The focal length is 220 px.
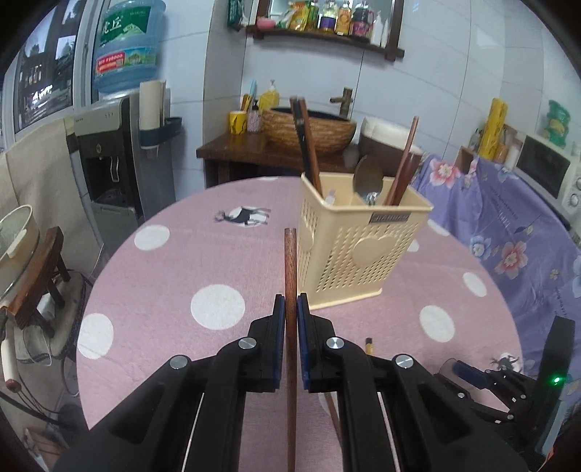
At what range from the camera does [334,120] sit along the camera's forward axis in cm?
87.8

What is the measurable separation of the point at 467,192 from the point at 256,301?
0.885m

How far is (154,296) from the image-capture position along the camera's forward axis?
0.256 m

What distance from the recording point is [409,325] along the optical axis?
0.271 metres

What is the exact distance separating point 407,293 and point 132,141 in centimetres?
86.1

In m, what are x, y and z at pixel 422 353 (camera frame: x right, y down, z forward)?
(0.176, 0.148, 0.235)

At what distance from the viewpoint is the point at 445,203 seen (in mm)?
667

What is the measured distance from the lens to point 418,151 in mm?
620

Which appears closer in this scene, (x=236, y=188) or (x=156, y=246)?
(x=156, y=246)

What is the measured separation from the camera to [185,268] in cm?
30.3

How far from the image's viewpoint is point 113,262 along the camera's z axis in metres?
0.282

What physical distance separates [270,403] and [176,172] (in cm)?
97.9

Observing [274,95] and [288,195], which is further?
[274,95]

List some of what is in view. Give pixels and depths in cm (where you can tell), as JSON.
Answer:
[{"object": "pink dotted table", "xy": [174, 269], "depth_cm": 29.9}, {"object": "water dispenser", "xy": [109, 156]}, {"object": "basin", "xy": [332, 134], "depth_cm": 70.3}, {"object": "brown wooden chopstick", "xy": [291, 269], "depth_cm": 11.6}, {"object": "purple floral cloth", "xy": [508, 225]}, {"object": "cream perforated utensil holder", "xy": [358, 251], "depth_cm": 22.3}]

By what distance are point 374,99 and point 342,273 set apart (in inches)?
42.34

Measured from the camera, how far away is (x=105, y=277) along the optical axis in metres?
0.256

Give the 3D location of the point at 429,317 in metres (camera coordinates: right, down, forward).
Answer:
(0.212, 0.114, 0.282)

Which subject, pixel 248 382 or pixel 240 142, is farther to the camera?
pixel 240 142
